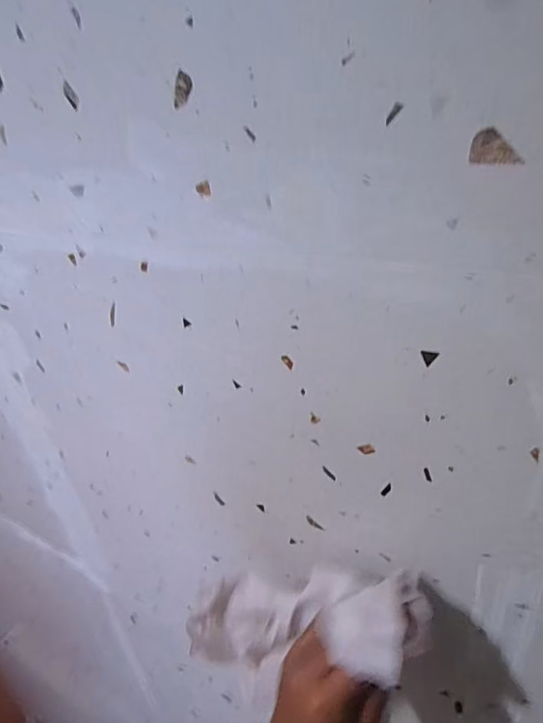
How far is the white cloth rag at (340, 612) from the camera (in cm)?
40.2
